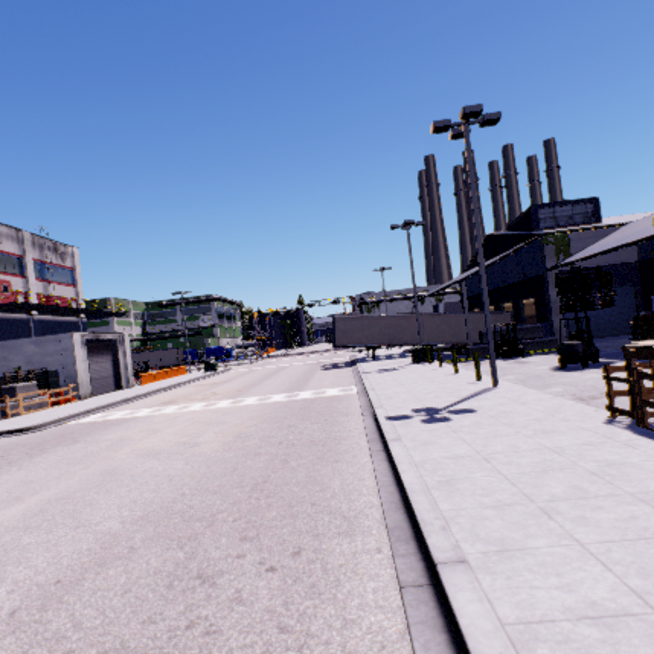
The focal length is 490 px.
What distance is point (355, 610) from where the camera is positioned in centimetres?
492

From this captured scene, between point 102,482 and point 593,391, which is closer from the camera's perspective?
point 102,482

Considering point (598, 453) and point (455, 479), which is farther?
point (598, 453)

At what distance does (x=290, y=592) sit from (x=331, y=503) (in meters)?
2.79

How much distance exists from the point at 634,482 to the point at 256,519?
5.62m

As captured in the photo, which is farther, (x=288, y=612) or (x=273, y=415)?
(x=273, y=415)

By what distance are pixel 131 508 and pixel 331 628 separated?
5.81 m

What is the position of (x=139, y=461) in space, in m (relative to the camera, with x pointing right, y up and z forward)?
(-5.16, -3.72, 13.17)

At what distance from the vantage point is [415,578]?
530 cm

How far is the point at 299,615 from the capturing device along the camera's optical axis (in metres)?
4.94

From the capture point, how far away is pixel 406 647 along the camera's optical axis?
4273 mm

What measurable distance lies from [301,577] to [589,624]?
3.07 m

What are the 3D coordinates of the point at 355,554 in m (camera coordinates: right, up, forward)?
(0.36, -2.93, 6.19)

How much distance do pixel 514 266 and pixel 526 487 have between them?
36.6m

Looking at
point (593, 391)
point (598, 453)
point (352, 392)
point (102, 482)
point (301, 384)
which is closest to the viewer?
point (598, 453)

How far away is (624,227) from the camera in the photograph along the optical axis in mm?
33090

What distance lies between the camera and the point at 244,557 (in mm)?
6437

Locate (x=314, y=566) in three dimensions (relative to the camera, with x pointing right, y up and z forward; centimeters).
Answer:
(-16, -298, 597)

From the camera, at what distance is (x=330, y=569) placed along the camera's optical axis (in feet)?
19.2

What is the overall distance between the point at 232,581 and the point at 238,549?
91 centimetres

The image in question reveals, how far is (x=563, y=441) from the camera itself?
375 inches

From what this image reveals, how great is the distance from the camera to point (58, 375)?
34.3 metres

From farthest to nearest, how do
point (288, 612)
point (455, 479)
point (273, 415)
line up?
point (273, 415), point (455, 479), point (288, 612)
